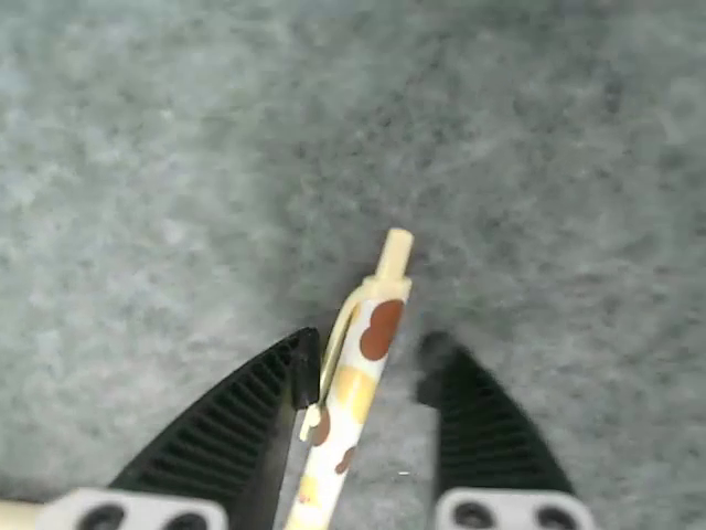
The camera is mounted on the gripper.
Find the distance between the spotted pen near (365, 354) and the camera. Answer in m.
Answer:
0.12
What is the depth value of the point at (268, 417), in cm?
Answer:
10
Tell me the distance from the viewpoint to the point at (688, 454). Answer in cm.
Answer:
12
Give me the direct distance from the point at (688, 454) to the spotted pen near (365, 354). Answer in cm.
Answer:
8
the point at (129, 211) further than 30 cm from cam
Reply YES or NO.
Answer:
NO.
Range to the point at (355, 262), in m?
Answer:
0.12
